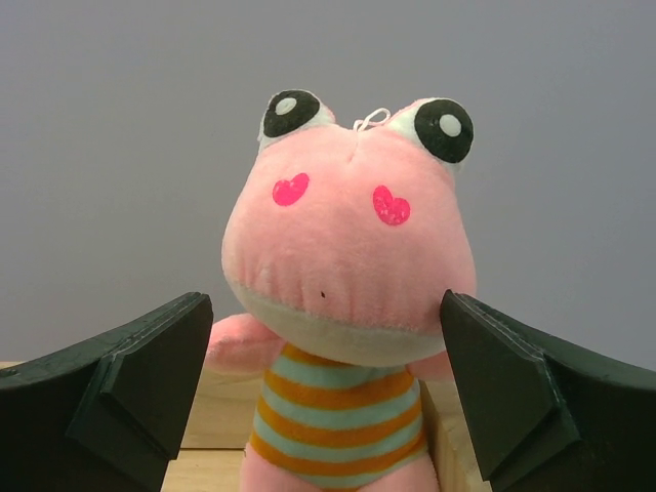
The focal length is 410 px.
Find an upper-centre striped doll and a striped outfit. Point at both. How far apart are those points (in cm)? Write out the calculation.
Upper-centre striped doll: pixel (344, 250), depth: about 13.5 cm
Striped outfit: pixel (338, 424), depth: about 16.8 cm
Gap across the image: about 7.3 cm
Depth gap = 16.8 - 13.5 = 3.3 cm
Distance = sqrt(gap across the image^2 + depth gap^2) = sqrt(7.3^2 + 3.3^2) = 8.0 cm
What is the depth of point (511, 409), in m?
0.094
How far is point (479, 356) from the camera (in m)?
0.115
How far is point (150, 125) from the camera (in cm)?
34.2
